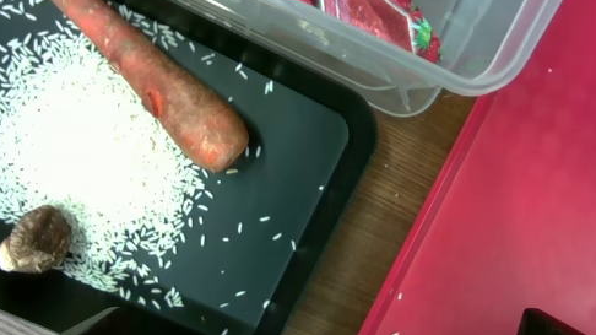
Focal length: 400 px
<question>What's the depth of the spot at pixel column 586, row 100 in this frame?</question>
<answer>24.1 centimeters.</answer>
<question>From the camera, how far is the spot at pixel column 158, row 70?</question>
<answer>21.4 centimeters.</answer>
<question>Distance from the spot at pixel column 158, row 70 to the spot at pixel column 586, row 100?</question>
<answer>25.7 centimeters.</answer>
